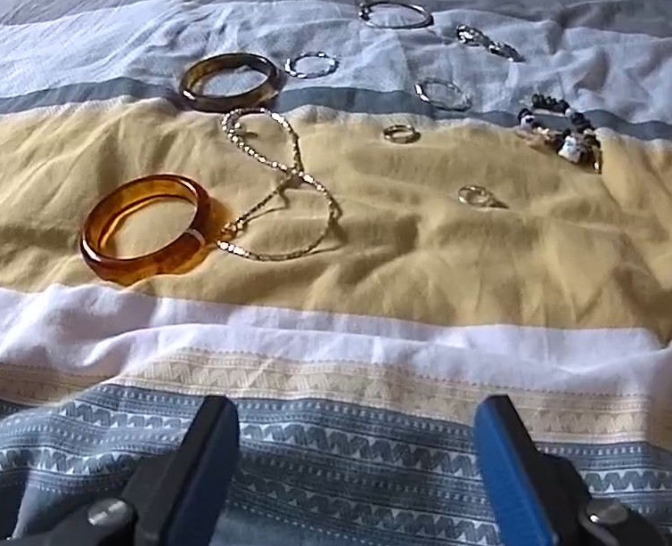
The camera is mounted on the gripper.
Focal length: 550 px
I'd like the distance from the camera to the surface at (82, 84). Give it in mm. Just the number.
388
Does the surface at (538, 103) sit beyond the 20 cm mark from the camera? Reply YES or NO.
YES
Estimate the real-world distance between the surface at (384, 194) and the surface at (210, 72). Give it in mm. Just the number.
206
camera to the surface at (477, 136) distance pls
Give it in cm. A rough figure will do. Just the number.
34
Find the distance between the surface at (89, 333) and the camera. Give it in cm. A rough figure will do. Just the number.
23
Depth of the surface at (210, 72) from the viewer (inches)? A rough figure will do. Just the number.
16
